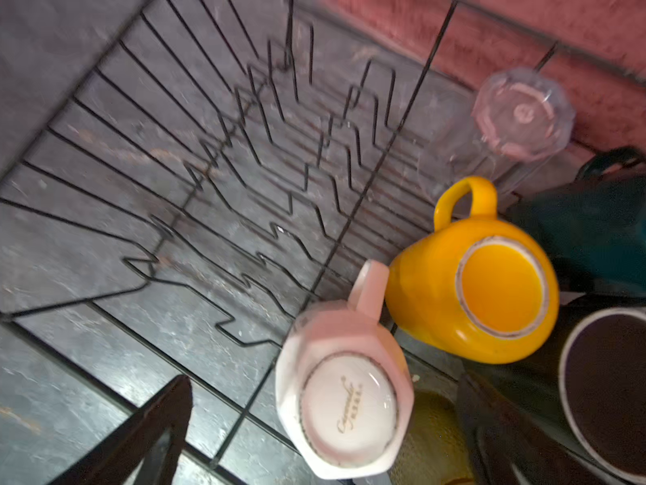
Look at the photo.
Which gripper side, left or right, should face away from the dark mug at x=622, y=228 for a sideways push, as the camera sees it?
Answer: left
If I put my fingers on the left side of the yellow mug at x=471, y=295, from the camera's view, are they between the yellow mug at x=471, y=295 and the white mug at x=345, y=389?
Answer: yes
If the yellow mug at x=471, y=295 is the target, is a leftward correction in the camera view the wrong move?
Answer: yes
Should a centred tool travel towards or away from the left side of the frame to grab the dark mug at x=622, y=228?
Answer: away from
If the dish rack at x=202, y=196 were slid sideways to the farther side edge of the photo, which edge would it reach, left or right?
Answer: right
